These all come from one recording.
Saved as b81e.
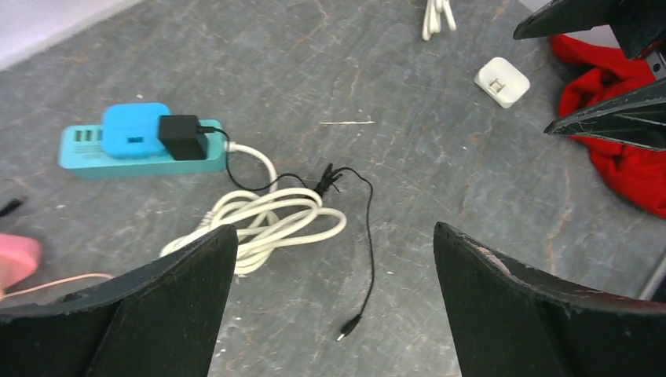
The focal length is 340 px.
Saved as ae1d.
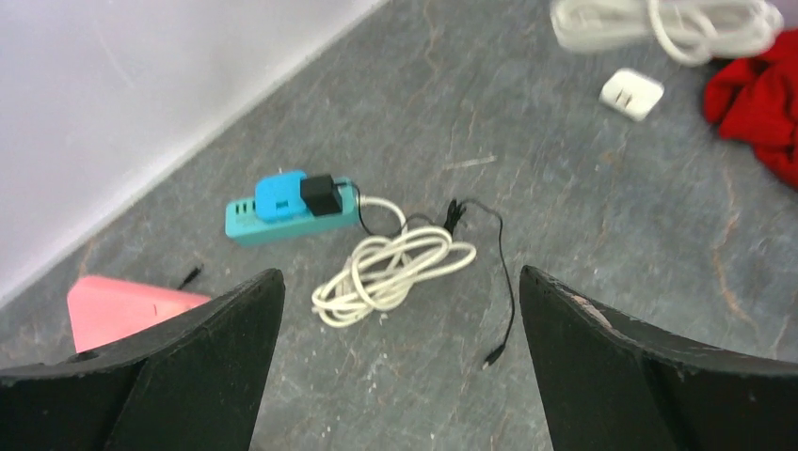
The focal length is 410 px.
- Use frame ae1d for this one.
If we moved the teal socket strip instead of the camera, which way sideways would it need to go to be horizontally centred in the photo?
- right
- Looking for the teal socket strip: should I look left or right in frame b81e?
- left
